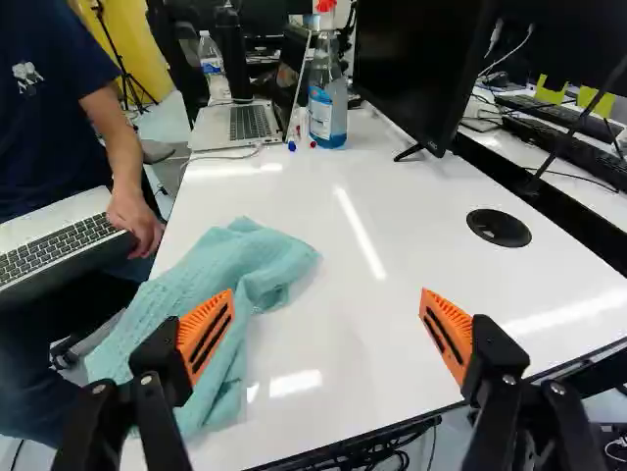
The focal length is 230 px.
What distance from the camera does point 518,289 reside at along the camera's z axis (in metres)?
0.272

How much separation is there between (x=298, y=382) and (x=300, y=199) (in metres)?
0.285

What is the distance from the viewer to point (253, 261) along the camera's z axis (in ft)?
0.852

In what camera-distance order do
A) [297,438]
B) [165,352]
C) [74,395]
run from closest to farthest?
1. [165,352]
2. [297,438]
3. [74,395]

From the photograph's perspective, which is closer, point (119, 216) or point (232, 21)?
point (119, 216)

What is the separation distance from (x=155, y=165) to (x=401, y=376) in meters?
1.739

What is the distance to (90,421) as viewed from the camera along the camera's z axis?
0.087 metres

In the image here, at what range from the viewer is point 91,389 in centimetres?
9.8

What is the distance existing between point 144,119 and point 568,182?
3.981 m

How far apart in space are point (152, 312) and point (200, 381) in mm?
73

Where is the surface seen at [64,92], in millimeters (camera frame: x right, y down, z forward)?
(-517, -303, 445)

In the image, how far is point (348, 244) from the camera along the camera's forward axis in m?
0.329

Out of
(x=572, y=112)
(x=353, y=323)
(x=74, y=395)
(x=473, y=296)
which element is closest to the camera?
(x=353, y=323)

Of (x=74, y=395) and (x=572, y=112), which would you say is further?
(x=572, y=112)

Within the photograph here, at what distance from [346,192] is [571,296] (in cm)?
33.0

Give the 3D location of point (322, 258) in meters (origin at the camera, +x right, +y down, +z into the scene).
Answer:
(0.000, 0.019, 0.311)

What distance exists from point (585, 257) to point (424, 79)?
385 mm

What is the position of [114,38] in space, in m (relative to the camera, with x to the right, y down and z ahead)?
(-2.421, -2.387, 2.597)

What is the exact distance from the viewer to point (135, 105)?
312.6cm

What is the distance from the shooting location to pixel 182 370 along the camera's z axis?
0.379 feet

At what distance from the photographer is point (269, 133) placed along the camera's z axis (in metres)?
0.587

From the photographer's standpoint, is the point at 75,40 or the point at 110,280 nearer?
the point at 75,40

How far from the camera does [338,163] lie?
19.97 inches
